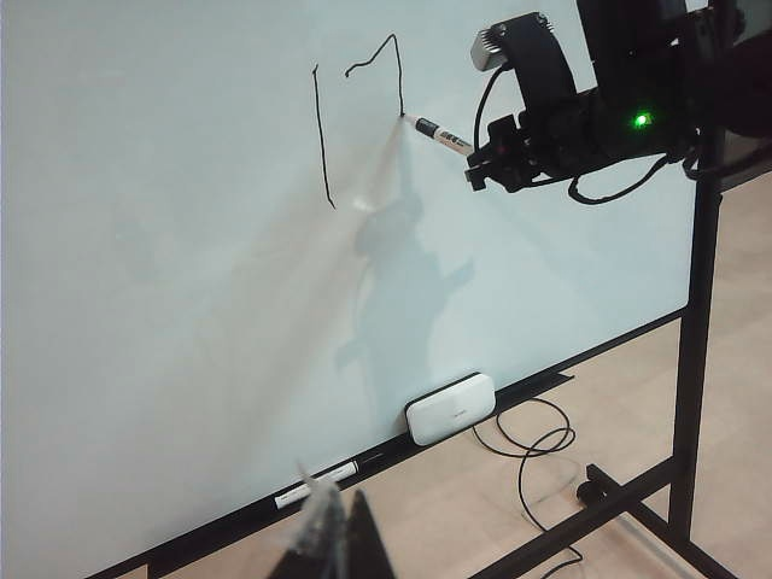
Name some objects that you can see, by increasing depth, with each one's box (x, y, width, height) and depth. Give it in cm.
- whiteboard: [2, 0, 692, 579], 56.5 cm
- white whiteboard eraser: [405, 373, 91, 73], 72.5 cm
- black cable: [472, 398, 112, 181], 164.5 cm

